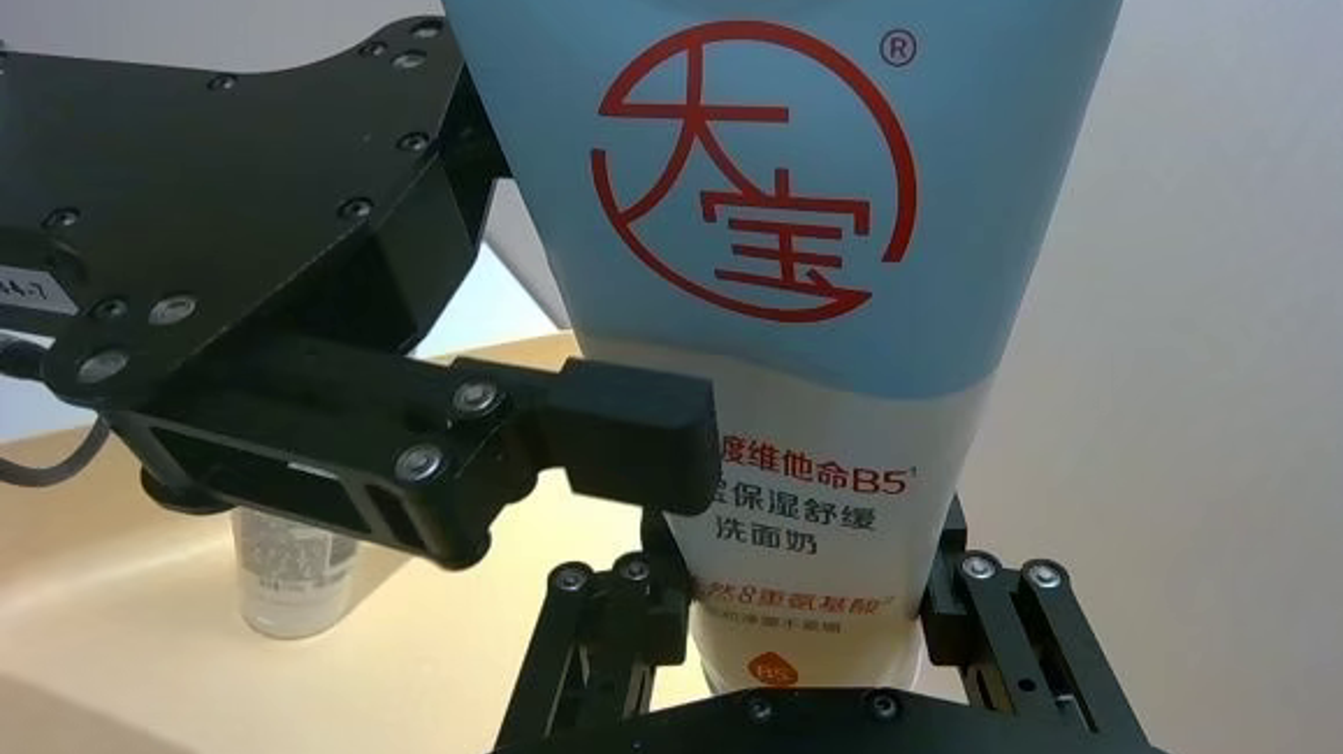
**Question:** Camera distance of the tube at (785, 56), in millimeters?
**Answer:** Close to 95 mm.

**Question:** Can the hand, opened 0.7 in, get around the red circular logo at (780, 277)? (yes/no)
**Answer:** No.

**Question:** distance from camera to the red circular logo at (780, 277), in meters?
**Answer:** Roughly 0.11 m from the viewpoint.

